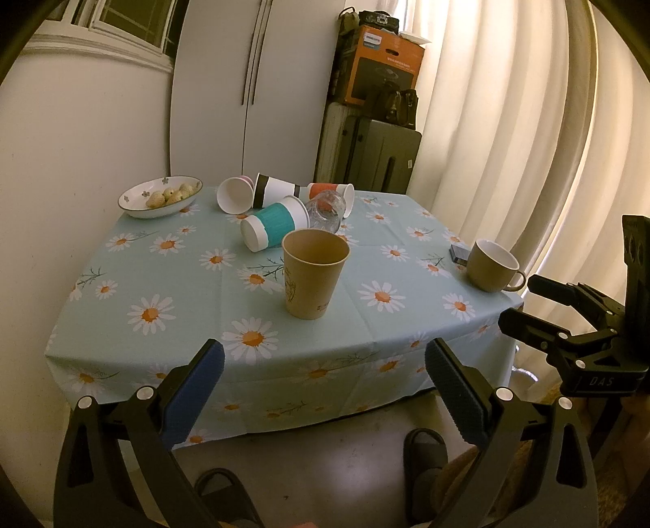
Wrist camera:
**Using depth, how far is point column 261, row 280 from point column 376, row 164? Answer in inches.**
~43.7 inches

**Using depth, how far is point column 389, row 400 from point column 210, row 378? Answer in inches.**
~17.2 inches

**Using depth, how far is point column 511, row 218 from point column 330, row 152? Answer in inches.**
~44.7 inches

